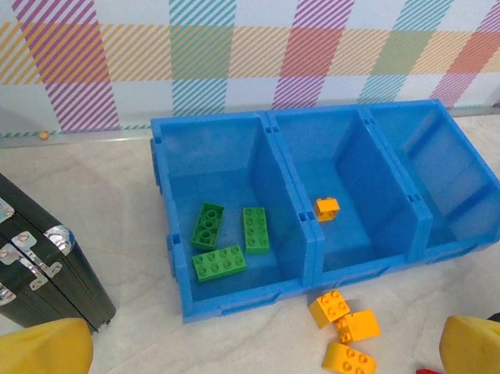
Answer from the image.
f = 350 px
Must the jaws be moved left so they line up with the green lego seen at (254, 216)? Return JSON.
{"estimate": true}
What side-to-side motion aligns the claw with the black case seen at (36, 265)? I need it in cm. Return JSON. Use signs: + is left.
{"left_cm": 14.5}
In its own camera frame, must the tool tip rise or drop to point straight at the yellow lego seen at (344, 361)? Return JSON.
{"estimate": "down"}
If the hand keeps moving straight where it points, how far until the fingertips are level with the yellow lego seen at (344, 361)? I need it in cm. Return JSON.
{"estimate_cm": 22.2}
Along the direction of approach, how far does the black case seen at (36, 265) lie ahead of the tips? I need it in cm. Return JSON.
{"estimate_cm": 11.6}
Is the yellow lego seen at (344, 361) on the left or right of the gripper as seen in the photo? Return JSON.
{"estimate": "right"}
